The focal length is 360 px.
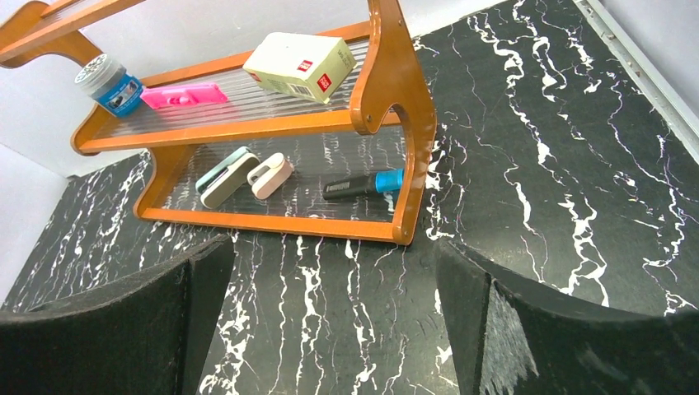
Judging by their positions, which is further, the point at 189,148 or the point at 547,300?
the point at 189,148

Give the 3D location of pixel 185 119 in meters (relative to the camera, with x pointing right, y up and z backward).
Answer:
(-0.202, 0.100, -0.436)

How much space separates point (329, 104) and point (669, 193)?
0.31 m

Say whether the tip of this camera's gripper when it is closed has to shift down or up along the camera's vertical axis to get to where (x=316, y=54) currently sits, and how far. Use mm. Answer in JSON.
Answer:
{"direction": "up", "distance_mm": 149}

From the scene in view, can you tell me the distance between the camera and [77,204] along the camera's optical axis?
791 millimetres

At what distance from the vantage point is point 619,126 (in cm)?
36.5

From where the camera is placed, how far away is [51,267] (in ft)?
2.27

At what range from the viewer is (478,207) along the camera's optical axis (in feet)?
1.26

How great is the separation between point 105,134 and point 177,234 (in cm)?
18.3

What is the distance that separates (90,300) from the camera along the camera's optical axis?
0.08 metres

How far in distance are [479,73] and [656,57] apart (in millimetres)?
187

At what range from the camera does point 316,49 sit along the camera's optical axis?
0.32 m

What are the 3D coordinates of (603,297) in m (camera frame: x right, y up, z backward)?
(0.211, -0.080, -0.294)

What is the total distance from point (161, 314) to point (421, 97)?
1.192ft

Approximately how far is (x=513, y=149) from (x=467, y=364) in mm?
346

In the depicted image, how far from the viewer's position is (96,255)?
64.8 cm

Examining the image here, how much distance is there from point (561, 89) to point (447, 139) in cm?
14.2

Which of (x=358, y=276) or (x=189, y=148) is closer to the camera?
(x=358, y=276)

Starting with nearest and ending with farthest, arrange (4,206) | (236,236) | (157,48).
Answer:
1. (236,236)
2. (157,48)
3. (4,206)

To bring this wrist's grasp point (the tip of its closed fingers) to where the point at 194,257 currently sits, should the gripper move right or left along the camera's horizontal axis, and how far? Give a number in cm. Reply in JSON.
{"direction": "left", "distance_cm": 4.2}

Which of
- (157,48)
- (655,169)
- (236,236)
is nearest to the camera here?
(655,169)

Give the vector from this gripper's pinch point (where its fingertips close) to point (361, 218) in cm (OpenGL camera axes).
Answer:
(2.1, -0.3, -27.6)

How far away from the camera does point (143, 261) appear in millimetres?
579

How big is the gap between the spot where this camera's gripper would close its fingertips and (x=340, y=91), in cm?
21.6

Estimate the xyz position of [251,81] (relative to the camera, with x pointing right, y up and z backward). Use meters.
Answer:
(-0.116, 0.141, -0.419)

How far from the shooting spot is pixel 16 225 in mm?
781
